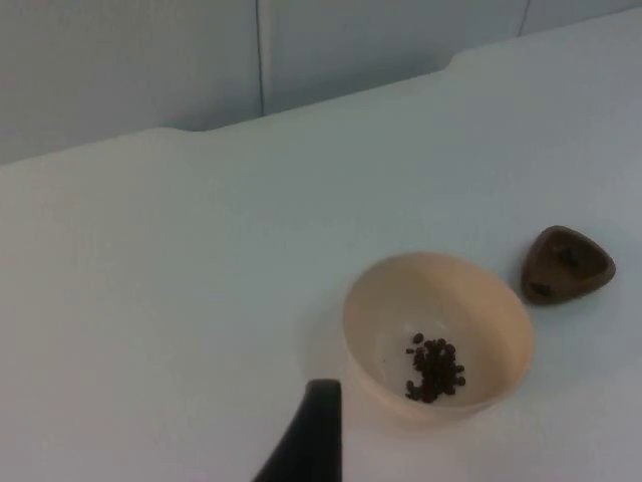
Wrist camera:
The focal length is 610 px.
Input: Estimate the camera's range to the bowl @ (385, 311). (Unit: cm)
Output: 52.6 centimeters
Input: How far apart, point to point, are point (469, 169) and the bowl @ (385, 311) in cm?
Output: 24.8 centimeters
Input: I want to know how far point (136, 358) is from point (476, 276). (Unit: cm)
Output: 28.8 centimeters
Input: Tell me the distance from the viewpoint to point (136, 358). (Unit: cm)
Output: 51.3 centimeters
